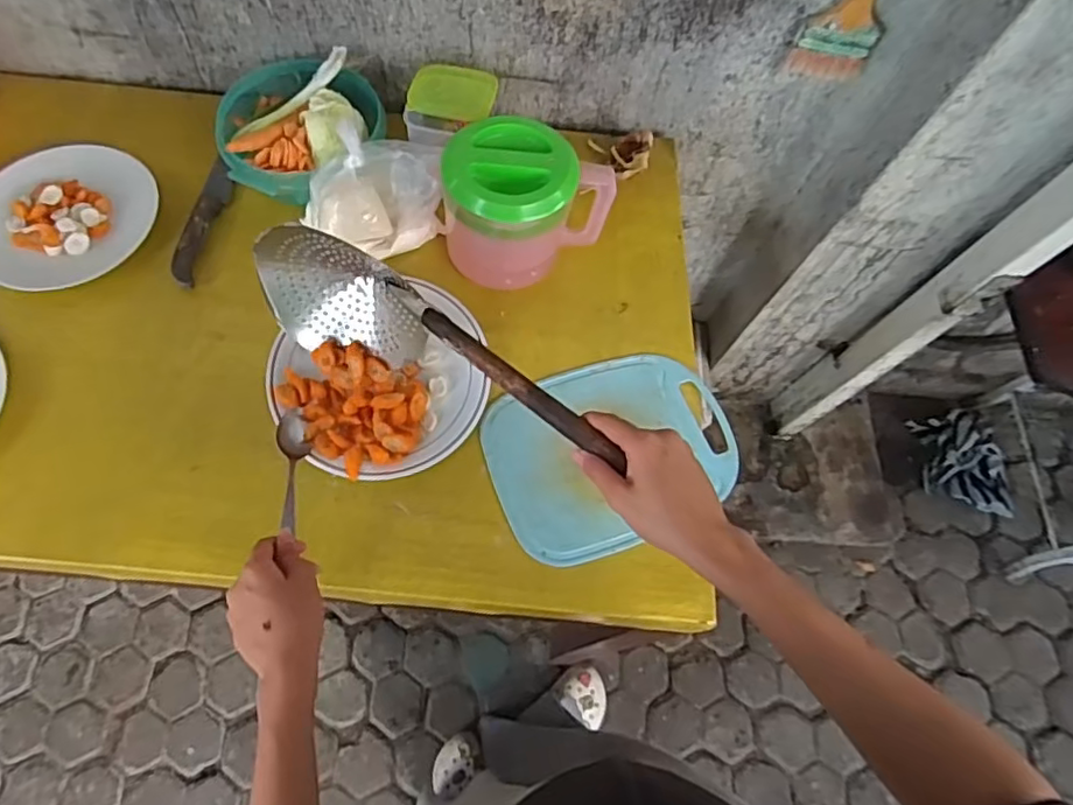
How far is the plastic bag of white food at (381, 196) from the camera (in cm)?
75.0
